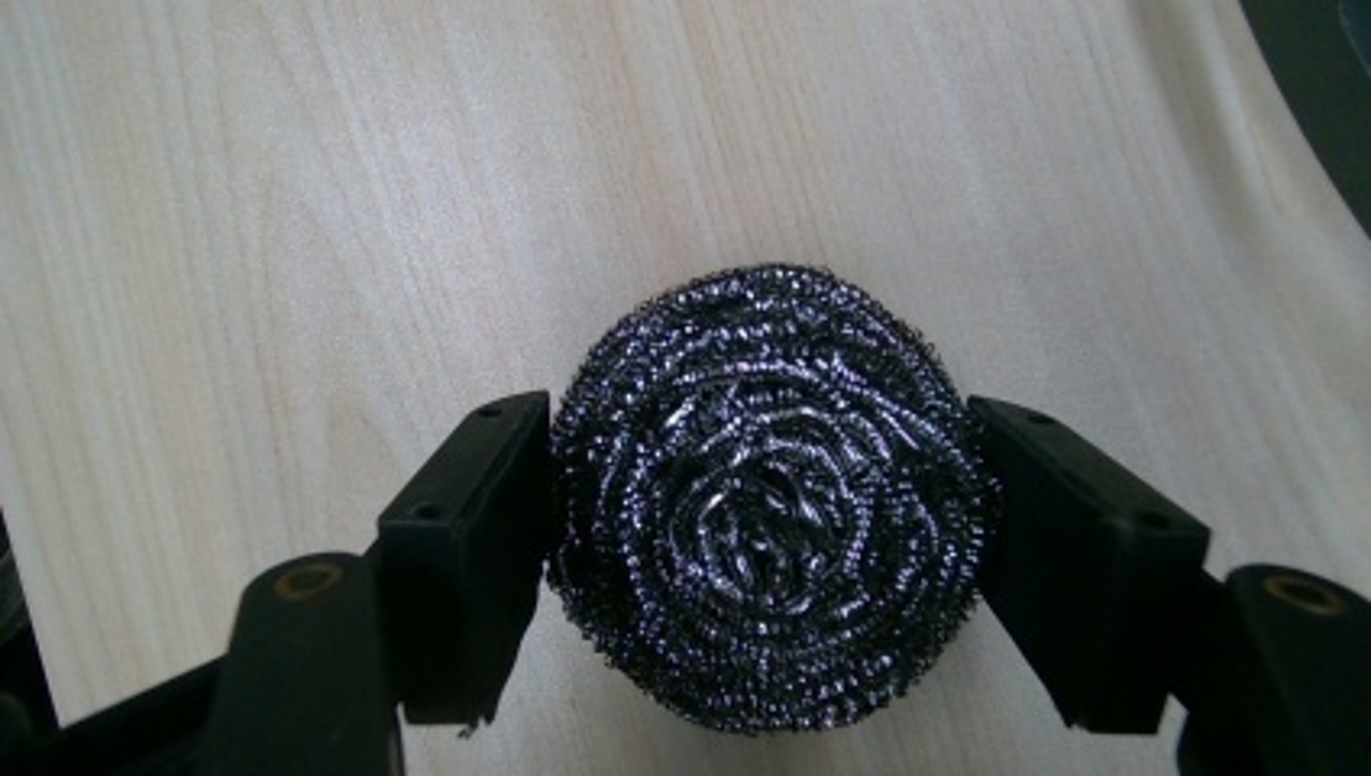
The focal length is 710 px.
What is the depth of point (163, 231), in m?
0.13
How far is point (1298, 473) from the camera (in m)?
0.11
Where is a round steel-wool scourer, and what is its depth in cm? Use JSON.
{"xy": [777, 486], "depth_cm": 7.6}
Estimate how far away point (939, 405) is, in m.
0.08
